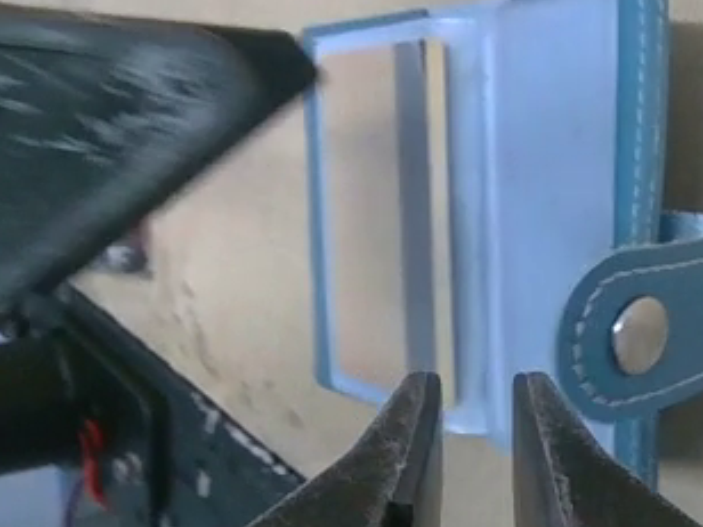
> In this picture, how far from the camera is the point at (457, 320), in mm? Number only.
223
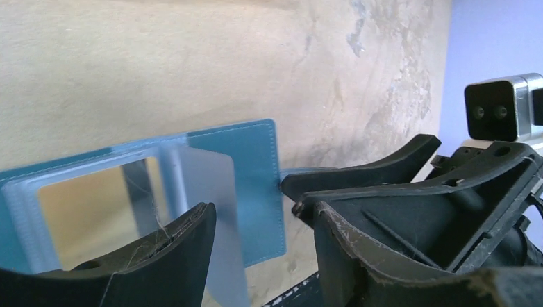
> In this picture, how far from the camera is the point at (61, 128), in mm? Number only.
143
